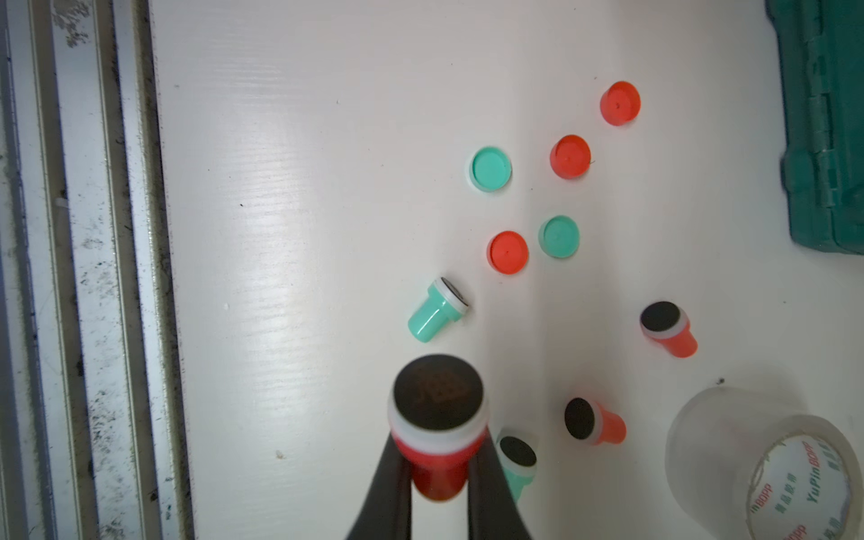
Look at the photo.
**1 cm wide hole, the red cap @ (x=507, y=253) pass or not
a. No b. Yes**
a

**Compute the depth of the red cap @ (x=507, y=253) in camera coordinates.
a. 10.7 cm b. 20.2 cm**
b

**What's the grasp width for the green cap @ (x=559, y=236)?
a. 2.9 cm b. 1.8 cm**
a

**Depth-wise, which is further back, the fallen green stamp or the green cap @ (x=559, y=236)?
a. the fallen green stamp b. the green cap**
b

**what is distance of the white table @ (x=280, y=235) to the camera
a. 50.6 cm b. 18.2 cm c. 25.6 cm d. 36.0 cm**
b

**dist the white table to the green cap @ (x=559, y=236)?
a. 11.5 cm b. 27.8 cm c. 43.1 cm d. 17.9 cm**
d

